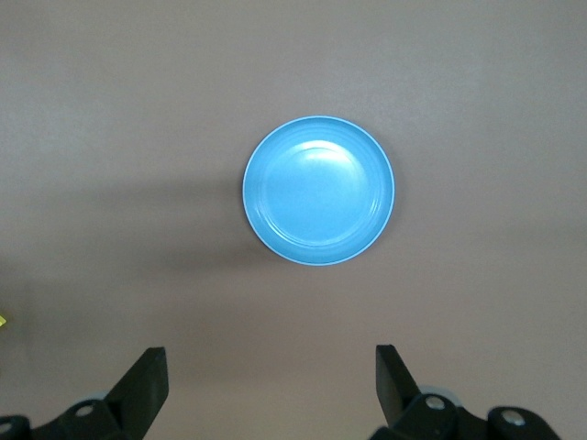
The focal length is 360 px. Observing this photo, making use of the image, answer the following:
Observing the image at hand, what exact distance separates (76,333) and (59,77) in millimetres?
376

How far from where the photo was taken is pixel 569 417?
55.0 centimetres

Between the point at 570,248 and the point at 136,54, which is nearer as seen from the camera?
the point at 136,54

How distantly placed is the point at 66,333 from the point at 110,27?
0.452m

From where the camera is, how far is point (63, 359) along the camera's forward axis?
560 millimetres

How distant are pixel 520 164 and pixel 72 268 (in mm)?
650

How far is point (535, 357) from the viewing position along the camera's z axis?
0.529 meters

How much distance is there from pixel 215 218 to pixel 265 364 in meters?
0.239

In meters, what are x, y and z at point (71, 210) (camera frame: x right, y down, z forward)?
(-0.321, -0.016, 0.505)

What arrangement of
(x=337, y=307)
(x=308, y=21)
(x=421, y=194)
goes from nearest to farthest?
(x=308, y=21)
(x=421, y=194)
(x=337, y=307)

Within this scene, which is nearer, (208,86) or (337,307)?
(208,86)

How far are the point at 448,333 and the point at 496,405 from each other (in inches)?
5.98

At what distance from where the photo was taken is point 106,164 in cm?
48.9

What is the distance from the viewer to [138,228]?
507 millimetres

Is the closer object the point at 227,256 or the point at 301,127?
the point at 301,127

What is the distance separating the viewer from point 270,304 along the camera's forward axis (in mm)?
525

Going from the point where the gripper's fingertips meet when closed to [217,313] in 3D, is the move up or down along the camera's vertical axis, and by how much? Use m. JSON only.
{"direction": "down", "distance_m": 0.079}

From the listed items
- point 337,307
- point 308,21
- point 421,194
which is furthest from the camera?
point 337,307

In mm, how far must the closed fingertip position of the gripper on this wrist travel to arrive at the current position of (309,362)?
412

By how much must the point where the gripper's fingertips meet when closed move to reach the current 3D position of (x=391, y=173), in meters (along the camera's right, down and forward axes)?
(0.133, -0.121, 0.287)

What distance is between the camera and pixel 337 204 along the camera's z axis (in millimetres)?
482

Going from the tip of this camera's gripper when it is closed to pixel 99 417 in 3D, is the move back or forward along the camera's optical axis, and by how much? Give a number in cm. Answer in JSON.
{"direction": "back", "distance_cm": 6.4}

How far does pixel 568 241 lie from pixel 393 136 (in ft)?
0.946

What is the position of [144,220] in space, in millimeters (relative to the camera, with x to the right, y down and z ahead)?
(-215, -1, 504)

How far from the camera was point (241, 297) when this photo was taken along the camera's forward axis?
1.719ft

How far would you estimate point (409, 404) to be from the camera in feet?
0.360

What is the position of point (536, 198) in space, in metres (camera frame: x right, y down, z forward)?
(0.327, -0.031, 0.477)
